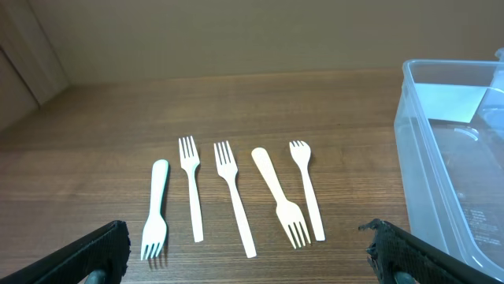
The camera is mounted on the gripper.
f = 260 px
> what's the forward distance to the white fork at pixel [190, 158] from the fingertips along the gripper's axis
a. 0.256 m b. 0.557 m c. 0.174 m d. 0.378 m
a
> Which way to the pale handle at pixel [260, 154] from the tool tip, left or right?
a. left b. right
b
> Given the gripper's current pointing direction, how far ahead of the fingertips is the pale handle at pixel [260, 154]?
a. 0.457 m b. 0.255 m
b
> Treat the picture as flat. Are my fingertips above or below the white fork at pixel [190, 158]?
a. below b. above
a
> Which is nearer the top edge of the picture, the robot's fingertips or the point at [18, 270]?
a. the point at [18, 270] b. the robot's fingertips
b
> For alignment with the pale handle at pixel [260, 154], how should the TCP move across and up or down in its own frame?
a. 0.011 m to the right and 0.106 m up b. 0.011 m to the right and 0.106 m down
b
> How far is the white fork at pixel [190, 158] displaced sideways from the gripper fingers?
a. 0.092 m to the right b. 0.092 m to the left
b
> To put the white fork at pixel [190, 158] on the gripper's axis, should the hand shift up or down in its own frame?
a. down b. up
a
